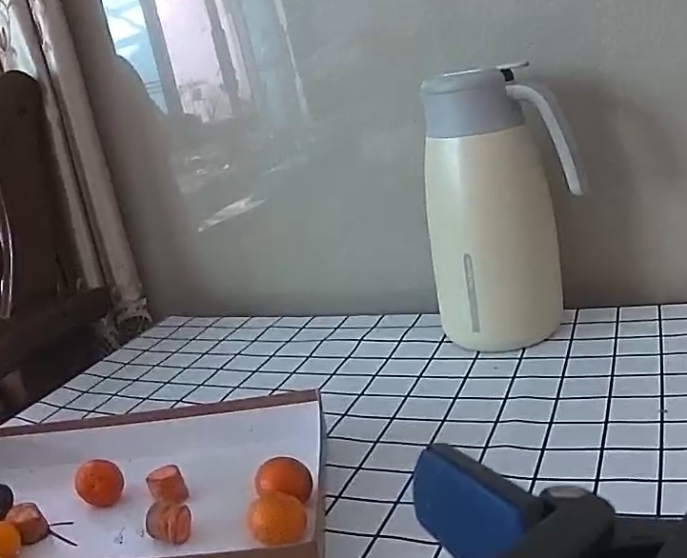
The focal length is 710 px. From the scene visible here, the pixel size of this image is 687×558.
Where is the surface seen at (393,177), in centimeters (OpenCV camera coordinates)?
(6.1, -12.0, 84.8)

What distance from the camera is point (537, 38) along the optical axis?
72.9 centimetres

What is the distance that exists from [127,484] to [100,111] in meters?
0.620

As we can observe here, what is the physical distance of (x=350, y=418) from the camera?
64.1 centimetres

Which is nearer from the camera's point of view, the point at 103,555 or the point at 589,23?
the point at 103,555

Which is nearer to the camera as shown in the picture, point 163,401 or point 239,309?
point 163,401

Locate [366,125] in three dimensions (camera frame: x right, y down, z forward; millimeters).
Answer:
(31, -183, 841)

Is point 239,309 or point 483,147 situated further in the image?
point 239,309

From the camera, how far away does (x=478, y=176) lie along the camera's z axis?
0.665 m

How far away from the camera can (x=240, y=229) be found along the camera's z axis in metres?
0.957

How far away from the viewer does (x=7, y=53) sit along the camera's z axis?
0.939 meters

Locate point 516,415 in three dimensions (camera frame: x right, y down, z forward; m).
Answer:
(0.151, 0.114, 0.590)

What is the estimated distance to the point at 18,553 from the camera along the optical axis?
0.477m

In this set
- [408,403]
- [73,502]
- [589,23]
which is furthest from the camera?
[589,23]

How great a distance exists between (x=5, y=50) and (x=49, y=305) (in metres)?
0.398

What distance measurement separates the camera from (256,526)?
459 mm

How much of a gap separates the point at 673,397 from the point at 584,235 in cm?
26.2

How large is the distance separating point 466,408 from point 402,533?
0.178 m

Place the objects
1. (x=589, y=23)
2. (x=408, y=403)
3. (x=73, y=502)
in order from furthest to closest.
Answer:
(x=589, y=23), (x=408, y=403), (x=73, y=502)

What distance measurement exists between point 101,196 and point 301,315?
0.338 m

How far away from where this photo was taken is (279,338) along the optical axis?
0.852m

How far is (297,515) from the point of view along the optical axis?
46.2 centimetres

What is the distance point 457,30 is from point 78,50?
22.10 inches
